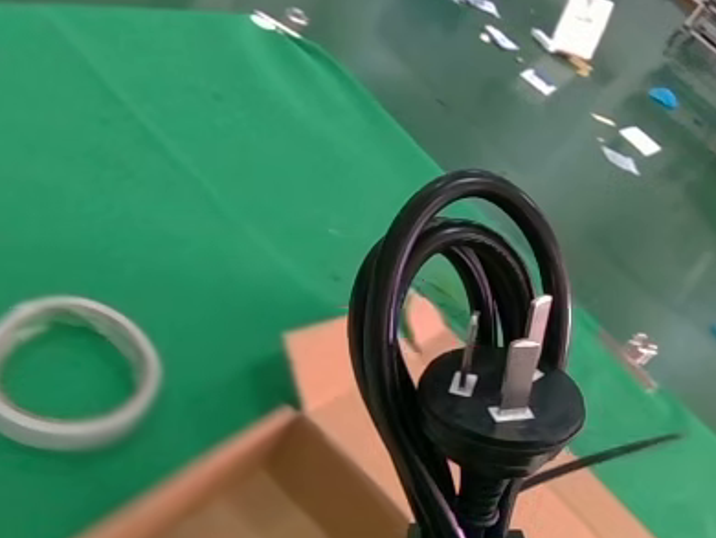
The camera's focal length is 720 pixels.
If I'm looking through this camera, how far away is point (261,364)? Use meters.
About 0.477m.
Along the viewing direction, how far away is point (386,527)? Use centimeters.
38.9cm or so.
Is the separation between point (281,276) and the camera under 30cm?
No.
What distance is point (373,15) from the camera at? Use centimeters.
Roughly 304.2cm from the viewpoint.
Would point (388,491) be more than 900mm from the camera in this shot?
No.
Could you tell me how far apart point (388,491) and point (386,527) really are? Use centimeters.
That's roughly 2.0cm.
